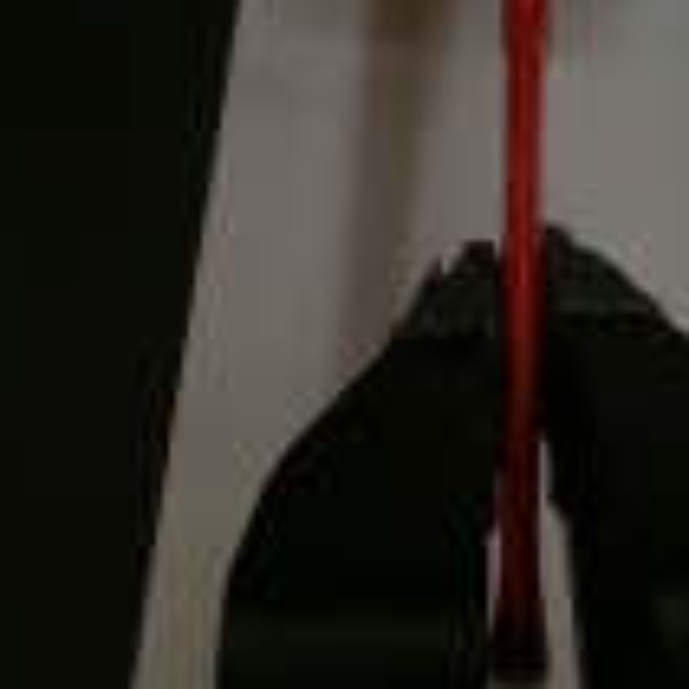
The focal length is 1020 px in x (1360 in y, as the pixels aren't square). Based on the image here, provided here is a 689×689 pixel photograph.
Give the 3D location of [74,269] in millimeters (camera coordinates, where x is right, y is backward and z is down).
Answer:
(-58, -226, -13)

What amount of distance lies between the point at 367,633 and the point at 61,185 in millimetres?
174

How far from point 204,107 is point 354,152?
35 millimetres

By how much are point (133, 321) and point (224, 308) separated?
2.0 centimetres

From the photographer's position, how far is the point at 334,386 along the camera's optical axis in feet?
0.687

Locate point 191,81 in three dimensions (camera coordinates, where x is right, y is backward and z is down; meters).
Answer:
(-0.034, -0.227, -0.044)

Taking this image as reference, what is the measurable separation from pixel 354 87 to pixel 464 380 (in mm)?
126

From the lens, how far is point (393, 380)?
0.102 meters

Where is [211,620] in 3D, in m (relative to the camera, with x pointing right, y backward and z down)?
(-0.025, -0.207, 0.040)

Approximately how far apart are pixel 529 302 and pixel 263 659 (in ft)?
0.177

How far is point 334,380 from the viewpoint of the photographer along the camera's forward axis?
0.210 m

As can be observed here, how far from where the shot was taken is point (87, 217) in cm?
22.7

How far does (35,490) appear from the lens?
0.219 meters

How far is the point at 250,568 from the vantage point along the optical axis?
0.078m

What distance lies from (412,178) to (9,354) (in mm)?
90

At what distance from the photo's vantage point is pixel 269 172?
220mm

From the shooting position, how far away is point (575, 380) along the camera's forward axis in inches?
3.90

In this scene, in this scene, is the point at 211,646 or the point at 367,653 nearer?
the point at 367,653

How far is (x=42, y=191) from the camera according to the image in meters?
0.230
